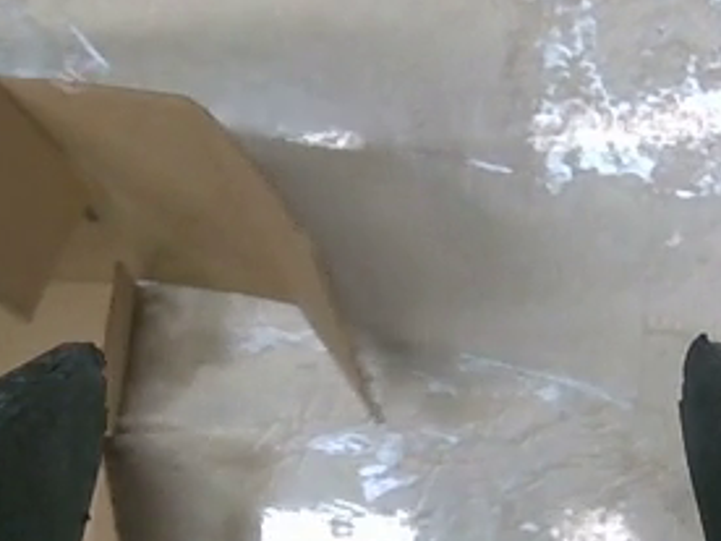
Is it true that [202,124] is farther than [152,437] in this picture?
No

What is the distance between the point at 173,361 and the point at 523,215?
117 millimetres

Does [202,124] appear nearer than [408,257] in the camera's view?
Yes

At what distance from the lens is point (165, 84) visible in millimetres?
319

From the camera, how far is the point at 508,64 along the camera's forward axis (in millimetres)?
287

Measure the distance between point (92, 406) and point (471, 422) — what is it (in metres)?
0.16

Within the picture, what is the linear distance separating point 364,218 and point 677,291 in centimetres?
9.1

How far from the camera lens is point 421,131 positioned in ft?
0.97

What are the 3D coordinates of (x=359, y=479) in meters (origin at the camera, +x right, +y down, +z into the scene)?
(0.000, 0.061, 0.303)

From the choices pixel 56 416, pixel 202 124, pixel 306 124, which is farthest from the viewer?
pixel 306 124

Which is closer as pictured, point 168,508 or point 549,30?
point 549,30

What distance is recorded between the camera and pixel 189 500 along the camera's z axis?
32.0cm

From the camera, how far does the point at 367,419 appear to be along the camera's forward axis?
302mm

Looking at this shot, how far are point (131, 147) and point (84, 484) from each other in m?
0.13

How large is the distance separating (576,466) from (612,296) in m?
0.05

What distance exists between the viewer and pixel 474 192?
0.955 feet

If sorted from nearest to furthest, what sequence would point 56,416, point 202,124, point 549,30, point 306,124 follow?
point 56,416 → point 202,124 → point 549,30 → point 306,124

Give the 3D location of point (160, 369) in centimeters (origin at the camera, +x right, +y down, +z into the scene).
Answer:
(-6.2, 3.1, 32.2)

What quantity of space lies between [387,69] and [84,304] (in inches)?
4.67

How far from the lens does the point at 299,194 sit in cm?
30.7

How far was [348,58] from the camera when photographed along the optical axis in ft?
0.99

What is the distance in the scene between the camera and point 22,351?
0.33 m

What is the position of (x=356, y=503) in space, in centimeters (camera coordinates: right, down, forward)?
(-0.1, 6.8, 30.4)
